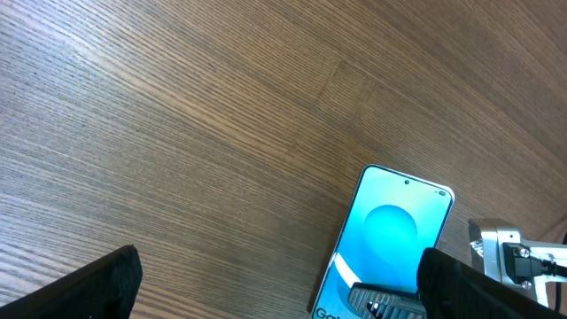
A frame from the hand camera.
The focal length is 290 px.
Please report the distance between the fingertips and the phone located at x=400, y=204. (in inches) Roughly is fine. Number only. 7
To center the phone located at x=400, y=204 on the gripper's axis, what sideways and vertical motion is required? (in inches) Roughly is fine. 4 to the right, then 3 down
